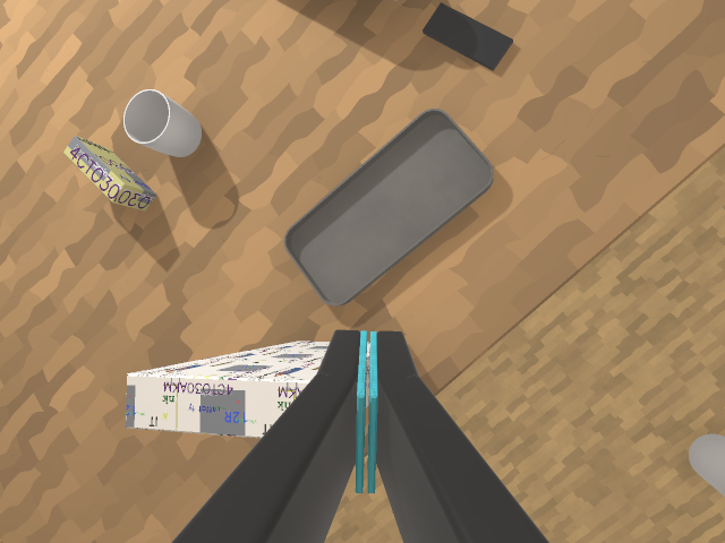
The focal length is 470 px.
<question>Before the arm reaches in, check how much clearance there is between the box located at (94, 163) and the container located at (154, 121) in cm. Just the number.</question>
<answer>3.4</answer>
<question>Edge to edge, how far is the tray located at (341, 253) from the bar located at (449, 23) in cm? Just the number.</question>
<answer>4.6</answer>
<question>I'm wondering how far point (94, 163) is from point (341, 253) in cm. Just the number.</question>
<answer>22.9</answer>
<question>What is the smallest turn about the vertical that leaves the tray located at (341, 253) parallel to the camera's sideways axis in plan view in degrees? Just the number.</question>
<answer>38</answer>
